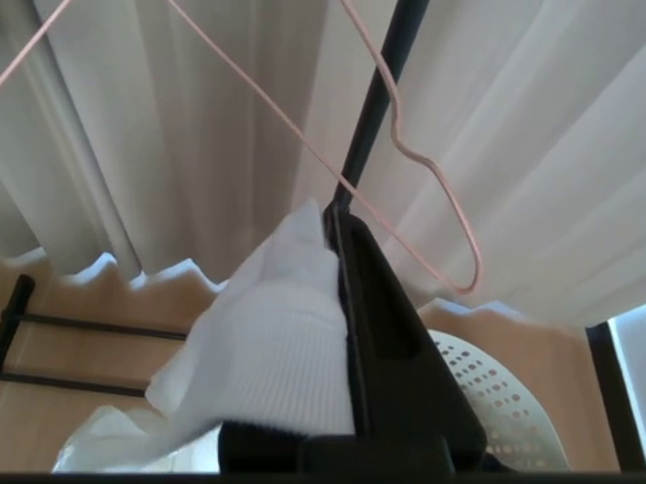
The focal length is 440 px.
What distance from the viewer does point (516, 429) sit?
3.406 ft

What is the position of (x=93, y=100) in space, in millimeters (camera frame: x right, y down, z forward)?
(-373, -232, 692)

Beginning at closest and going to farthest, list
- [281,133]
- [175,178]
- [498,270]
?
1. [281,133]
2. [175,178]
3. [498,270]

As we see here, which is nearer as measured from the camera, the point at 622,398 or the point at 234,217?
the point at 234,217

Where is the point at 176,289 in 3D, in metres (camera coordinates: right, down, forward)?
(-0.440, 0.145, 1.306)

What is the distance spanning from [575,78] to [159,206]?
2.721 feet

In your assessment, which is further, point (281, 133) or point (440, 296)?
point (440, 296)

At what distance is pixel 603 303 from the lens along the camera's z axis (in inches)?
50.58

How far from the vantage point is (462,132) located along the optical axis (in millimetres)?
745

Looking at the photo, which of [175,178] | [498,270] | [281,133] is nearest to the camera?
[281,133]

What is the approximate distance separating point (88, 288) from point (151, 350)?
0.912 ft

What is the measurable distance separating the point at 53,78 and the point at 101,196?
0.297m

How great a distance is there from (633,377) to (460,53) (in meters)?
1.143

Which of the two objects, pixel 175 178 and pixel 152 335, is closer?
pixel 175 178

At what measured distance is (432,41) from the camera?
0.620m

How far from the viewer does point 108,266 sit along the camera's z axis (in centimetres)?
130.0

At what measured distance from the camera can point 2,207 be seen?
3.374 ft

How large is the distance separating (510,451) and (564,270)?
45.4 cm

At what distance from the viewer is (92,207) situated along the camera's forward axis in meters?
0.946

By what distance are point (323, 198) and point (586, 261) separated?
2.151 ft

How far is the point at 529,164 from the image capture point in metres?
0.794

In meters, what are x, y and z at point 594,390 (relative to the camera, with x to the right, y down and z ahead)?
(0.816, 0.449, 1.379)

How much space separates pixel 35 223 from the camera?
100.5 cm
